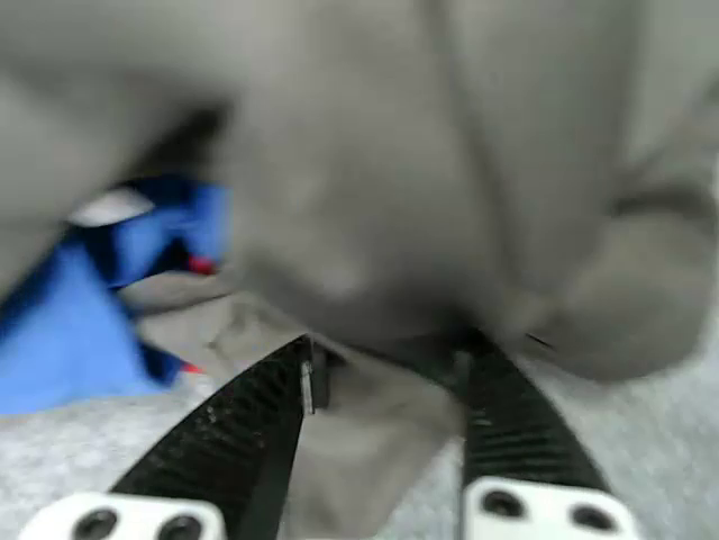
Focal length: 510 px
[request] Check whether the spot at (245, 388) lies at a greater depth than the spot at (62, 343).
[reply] no
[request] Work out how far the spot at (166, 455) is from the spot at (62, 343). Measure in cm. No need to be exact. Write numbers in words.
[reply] ten centimetres
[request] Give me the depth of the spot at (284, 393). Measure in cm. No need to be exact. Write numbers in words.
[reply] eleven centimetres
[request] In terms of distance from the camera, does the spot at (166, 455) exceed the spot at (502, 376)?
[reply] no
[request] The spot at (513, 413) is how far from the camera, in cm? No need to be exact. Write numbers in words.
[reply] ten centimetres
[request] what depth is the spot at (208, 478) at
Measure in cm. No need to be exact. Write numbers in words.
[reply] eight centimetres
